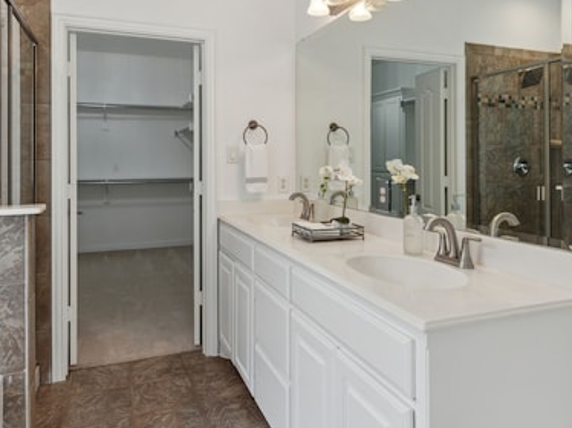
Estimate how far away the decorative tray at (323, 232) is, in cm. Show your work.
Opposite edges: (291, 231), (364, 232)
Actual size ≈ 33.2 cm
Apparent size = √((364 − 291)² + (232 − 231)²) = 73 px
Focal length ≈ 450 px
Depth = focal length × actual size / apparent size = 450 × 33.2 / 73 = 204.7 cm
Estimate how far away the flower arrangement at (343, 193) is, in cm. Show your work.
Opposite edges: (335, 164), (349, 224)
Actual size ≈ 31.0 cm
Apparent size = √((349 − 335)² + (224 − 164)²) = 62 px
Depth = focal length × actual size / apparent size = 450 × 31.0 / 62 = 225.0 cm
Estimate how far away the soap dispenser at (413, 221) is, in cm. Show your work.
Opposite edges: (414, 194), (414, 255)
Actual size ≈ 24.0 cm
Apparent size = 255 − 194 = 61 px
Depth = focal length × actual size / apparent size = 450 × 24.0 / 61 = 177.0 cm
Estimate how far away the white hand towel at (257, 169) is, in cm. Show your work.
Opposite edges: (256, 143), (256, 194)
Actual size ≈ 31.1 cm
Apparent size = 194 − 143 = 51 px
Depth = focal length × actual size / apparent size = 450 × 31.1 / 51 = 274.4 cm
